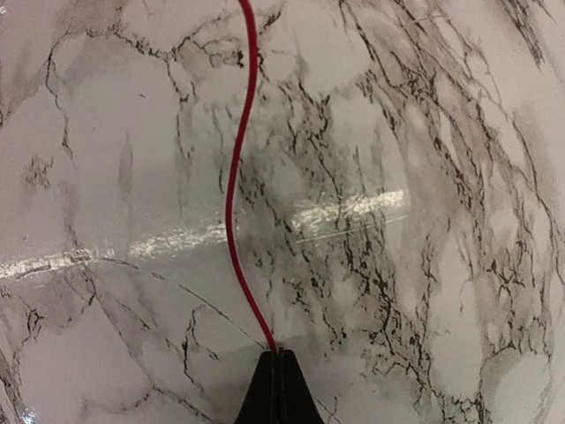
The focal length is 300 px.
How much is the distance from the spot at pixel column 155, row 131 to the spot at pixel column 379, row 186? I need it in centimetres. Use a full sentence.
Measured in 3D, the distance from the spot at pixel column 155, row 131 to the spot at pixel column 379, row 186 is 6.9 centimetres.

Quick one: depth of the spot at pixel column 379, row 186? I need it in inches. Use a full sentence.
Relative to the camera, the spot at pixel column 379, row 186 sits at a depth of 3.4 inches.

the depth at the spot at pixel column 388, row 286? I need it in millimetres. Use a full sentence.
Measured from the camera, the spot at pixel column 388, row 286 is 87 millimetres away.

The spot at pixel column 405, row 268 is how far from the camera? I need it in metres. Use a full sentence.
Seen from the camera, the spot at pixel column 405, row 268 lies at a depth of 0.087 metres.

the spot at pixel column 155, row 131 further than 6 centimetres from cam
yes

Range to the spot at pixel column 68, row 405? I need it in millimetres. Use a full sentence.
The estimated depth of the spot at pixel column 68, row 405 from the camera is 85 millimetres.

